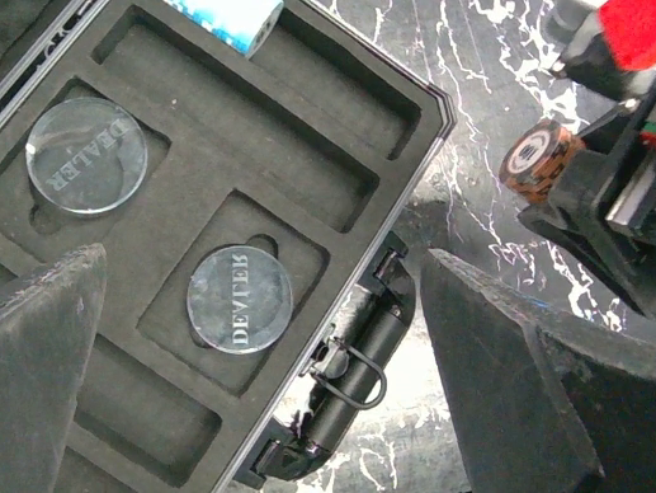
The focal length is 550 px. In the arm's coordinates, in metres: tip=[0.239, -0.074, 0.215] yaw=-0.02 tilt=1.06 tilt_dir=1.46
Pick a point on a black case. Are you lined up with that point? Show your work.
Black case: pixel (198, 144)
Going straight down, the gripper lands at: (220, 275)
Gap right in the picture ≈ -0.013 m
Gap up in the picture ≈ 0.071 m
Picture right, in the arm's axes = (cos(yaw), sin(yaw)) = (cos(-0.02), sin(-0.02)) = (1.000, -0.020)
Picture up, in the arm's axes = (-sin(yaw), cos(yaw)) = (0.020, 1.000)
Move = gap right × picture right + gap up × picture up = -0.013 × (1.000, -0.020) + 0.071 × (0.020, 1.000) = (-0.012, 0.071) m
New position = tip + move = (0.239, -0.074) + (-0.012, 0.071) = (0.227, -0.003) m
Length of the move = √((-0.012)² + 0.071²) = 0.072 m
Lined up (within 0.02 m)? 0.072 ≥ 0.02, so no
